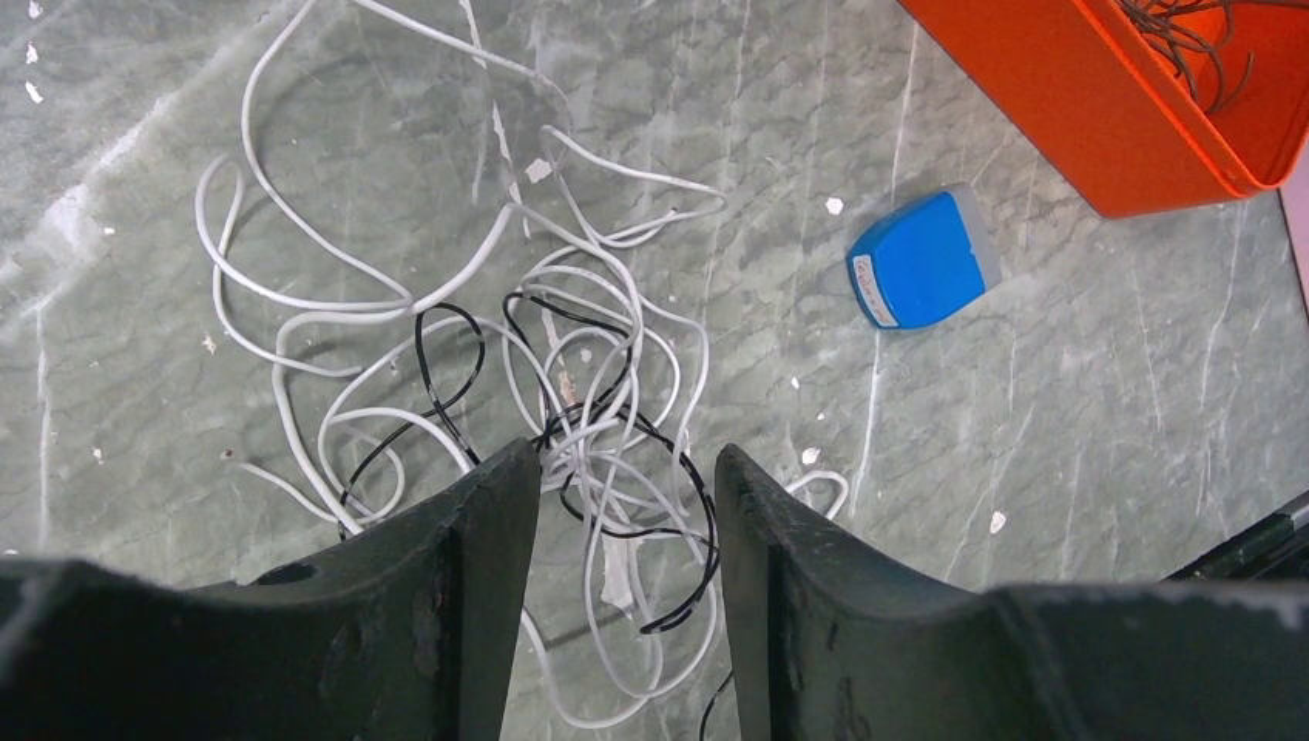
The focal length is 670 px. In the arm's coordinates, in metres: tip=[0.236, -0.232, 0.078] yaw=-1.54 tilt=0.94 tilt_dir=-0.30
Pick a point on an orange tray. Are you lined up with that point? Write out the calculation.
Orange tray: at (1056, 54)
Going straight down, the gripper lands at: (546, 424)
Gap right in the image ≈ 0.178 m
Gap up in the image ≈ 0.135 m
Image right, in the arm's axes = (cos(yaw), sin(yaw)) = (cos(-1.54), sin(-1.54)) = (0.031, -1.000)
Image up, in the arm's axes = (-sin(yaw), cos(yaw)) = (1.000, 0.031)
Move = gap right × image right + gap up × image up = 0.178 × (0.031, -1.000) + 0.135 × (1.000, 0.031) = (0.141, -0.174) m
New position = tip + move = (0.236, -0.232) + (0.141, -0.174) = (0.377, -0.406) m
Distance to move = √(0.141² + (-0.174)²) = 0.224 m
Lined up (within 0.02 m)? 0.224 ≥ 0.02, so no
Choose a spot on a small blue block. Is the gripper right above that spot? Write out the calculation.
Small blue block: at (920, 261)
Going straight down, the gripper lands at: (546, 424)
Gap right in the image ≈ 0.132 m
Gap up in the image ≈ 0.058 m
Image right, in the arm's axes = (cos(yaw), sin(yaw)) = (cos(-1.54), sin(-1.54)) = (0.031, -1.000)
Image up, in the arm's axes = (-sin(yaw), cos(yaw)) = (1.000, 0.031)
Move = gap right × image right + gap up × image up = 0.132 × (0.031, -1.000) + 0.058 × (1.000, 0.031) = (0.062, -0.130) m
New position = tip + move = (0.236, -0.232) + (0.062, -0.130) = (0.298, -0.362) m
Distance to move = √(0.062² + (-0.130)²) = 0.144 m
Lined up (within 0.02 m)? 0.144 ≥ 0.02, so no
